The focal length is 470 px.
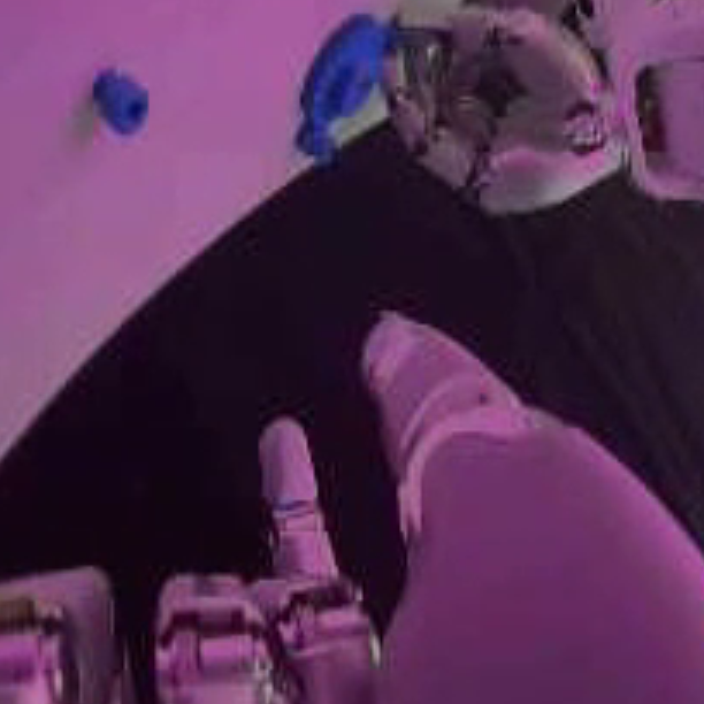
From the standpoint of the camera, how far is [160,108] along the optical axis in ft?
0.562

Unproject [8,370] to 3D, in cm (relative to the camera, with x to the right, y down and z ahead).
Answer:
(-15.0, -0.4, 17.8)

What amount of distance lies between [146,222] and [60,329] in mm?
56

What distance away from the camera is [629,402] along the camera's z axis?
95.4 centimetres

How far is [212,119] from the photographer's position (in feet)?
0.697

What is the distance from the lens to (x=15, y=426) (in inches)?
8.01

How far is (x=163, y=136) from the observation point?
18.6 centimetres

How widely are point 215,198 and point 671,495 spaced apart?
1.082 metres

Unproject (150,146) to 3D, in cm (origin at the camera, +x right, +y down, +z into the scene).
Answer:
(-8.1, -7.0, 18.1)

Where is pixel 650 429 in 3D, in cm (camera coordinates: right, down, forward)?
(70.5, 11.1, 95.2)

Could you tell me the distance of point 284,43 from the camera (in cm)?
22.2

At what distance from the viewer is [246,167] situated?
0.916 ft

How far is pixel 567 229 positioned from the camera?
1.103 metres

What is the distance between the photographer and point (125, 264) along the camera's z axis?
0.736ft
